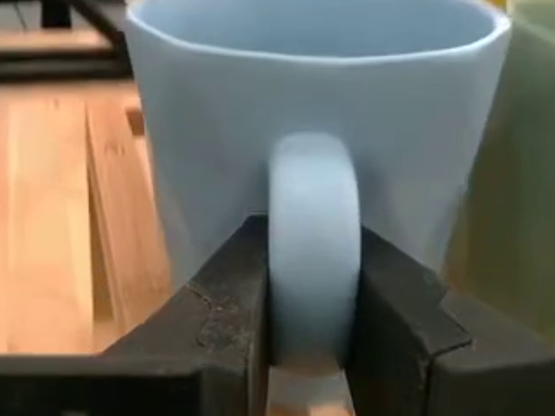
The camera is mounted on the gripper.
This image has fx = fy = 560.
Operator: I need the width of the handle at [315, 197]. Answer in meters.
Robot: Best guess: 0.013 meters.
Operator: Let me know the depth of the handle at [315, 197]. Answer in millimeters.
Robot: Its depth is about 89 millimeters.
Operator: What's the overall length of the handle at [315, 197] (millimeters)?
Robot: My estimate is 41 millimeters.
